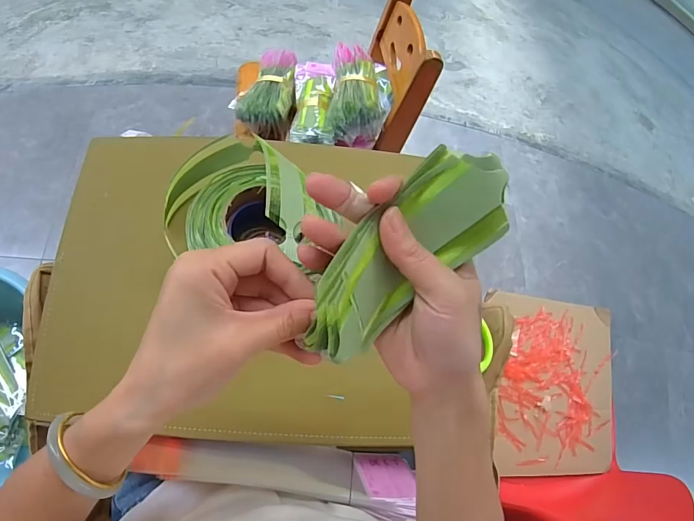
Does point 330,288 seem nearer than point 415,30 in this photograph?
Yes

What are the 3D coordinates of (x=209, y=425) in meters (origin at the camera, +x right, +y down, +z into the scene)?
(-0.120, 0.146, 0.367)

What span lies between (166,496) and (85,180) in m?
0.36

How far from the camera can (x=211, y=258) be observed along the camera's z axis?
212mm

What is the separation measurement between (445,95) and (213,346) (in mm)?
1423

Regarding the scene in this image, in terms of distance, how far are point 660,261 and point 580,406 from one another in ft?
3.32

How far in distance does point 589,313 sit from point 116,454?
30.51 inches

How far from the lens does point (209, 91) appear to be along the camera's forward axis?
121.0cm

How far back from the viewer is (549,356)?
2.261 feet

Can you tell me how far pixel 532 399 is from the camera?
657 mm

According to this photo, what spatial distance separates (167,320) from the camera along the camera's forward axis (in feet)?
0.66

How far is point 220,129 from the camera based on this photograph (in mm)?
1143

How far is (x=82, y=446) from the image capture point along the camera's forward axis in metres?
0.20

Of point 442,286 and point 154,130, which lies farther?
point 154,130

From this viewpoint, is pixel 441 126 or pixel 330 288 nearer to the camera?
pixel 330 288

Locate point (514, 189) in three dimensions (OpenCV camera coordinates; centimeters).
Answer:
(50.6, -22.1, 127.7)

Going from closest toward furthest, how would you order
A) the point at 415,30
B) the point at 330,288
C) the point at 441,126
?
the point at 330,288 < the point at 415,30 < the point at 441,126

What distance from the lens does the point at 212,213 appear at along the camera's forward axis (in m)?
0.40

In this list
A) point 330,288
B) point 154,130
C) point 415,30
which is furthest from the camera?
point 154,130

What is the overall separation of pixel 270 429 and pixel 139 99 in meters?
1.11

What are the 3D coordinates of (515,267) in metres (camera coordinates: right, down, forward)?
(0.452, 0.004, 1.145)

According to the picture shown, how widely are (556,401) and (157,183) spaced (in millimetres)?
678

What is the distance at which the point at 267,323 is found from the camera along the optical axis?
0.22 m
